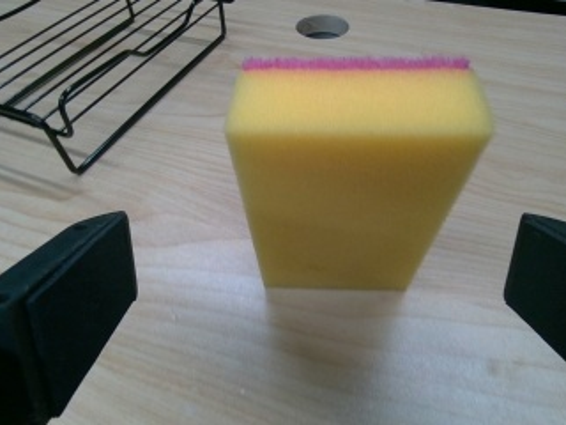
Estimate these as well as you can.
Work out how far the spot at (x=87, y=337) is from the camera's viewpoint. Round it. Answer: I'd say 7 cm.
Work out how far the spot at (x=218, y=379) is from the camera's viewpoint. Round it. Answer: I'd say 16 cm.
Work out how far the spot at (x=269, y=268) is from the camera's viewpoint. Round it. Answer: I'd say 17 cm.
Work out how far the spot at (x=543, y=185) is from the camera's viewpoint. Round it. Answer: I'd say 22 cm.
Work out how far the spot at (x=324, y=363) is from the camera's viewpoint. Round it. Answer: I'd say 16 cm.
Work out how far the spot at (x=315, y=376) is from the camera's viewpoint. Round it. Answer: I'd say 16 cm.
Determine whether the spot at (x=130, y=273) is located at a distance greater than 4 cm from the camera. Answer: yes
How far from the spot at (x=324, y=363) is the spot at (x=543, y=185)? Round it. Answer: The distance is about 17 cm.
